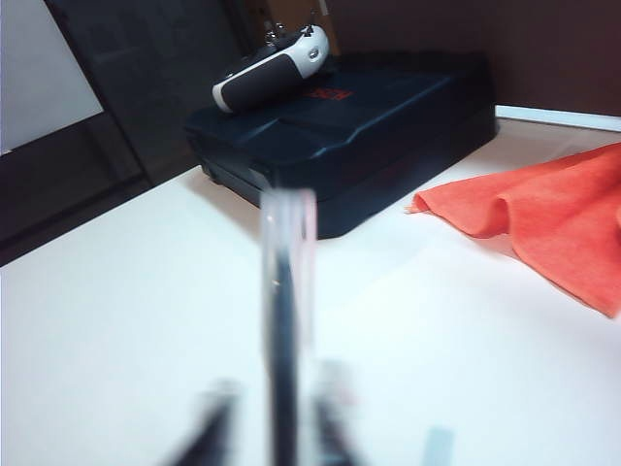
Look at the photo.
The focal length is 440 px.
Q: Which is closer: point (75, 334), point (39, 449)?
A: point (39, 449)
Q: Check whether the distance from the camera to the orange cloth at (553, 214) is below 50 cm.
A: Yes.
Q: Depth reading at the dark case at (359, 120)? [cm]
A: 42.6 cm from the camera.
Q: Would you say point (256, 200) sits under 120 cm away from the camera?
A: Yes.
Q: Say which is more distant from the camera: point (314, 337) or point (389, 214).
A: Point (389, 214), by depth.
Q: What is the depth value of point (507, 270)? [cm]
A: 32.7 cm.
Q: Under 40 cm from the camera, point (353, 54)?
A: No.
